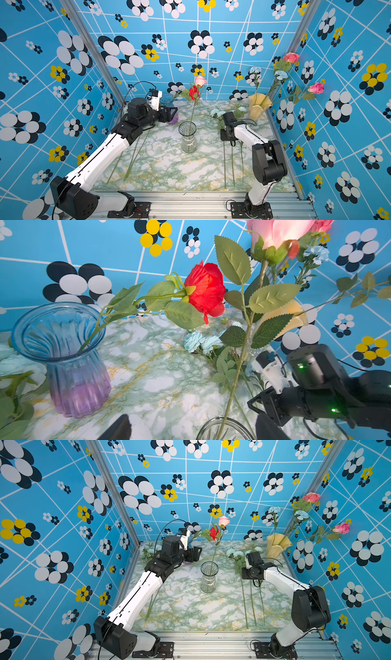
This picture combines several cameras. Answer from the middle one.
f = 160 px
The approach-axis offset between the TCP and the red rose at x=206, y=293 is 15.6 cm.
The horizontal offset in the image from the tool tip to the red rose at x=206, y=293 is 2.2 cm right.
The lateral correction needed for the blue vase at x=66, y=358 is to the left.
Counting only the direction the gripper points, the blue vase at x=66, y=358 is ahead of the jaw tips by 10.2 cm.
